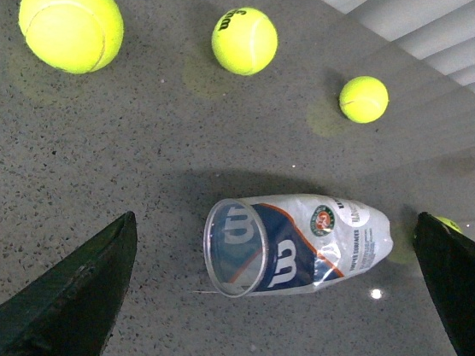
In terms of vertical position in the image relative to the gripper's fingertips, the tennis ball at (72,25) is further up.
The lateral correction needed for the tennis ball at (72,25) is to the left.
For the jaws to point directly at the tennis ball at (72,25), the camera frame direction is up.
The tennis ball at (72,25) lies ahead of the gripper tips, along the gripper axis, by 6.2 inches.
